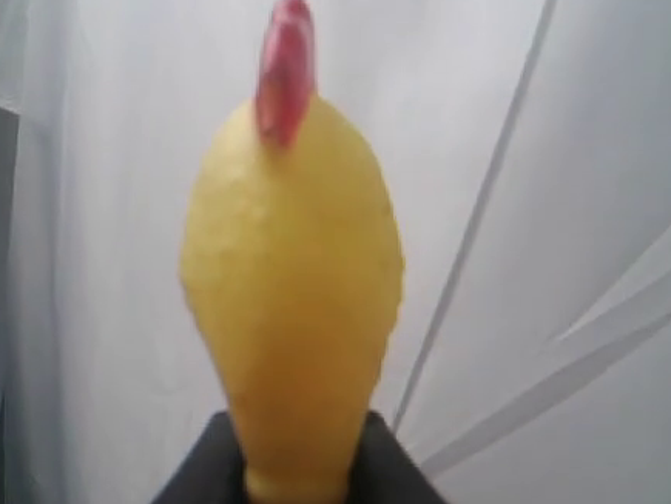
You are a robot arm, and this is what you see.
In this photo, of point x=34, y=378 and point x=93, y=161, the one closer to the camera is point x=93, y=161.
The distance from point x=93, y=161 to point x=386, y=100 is 27.9 centimetres.
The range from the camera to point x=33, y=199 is 77.1 centimetres.
